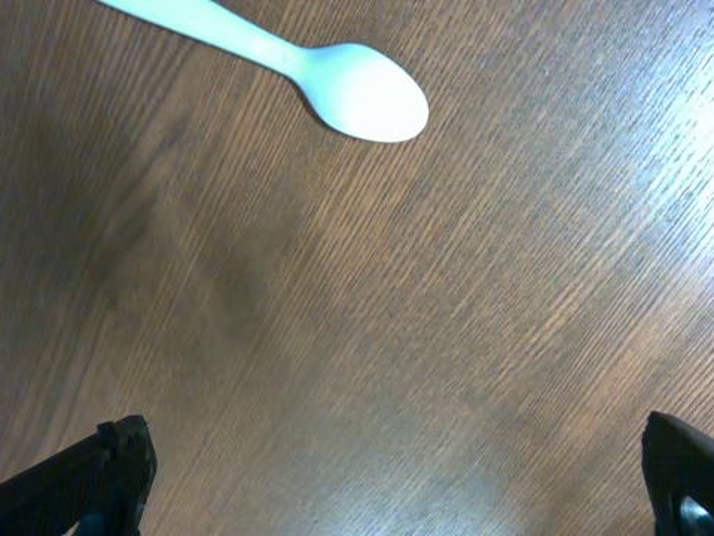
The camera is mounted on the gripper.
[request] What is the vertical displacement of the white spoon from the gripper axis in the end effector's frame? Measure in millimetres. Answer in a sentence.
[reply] To line the gripper up with the white spoon in its own frame, it must move 53mm up.
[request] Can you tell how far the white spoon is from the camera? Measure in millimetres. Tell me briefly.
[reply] The scene depth at the white spoon is 189mm.
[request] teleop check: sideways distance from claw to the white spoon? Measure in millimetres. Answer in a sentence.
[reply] In the left-right direction, the white spoon is displaced from the claw by 9mm to the left.
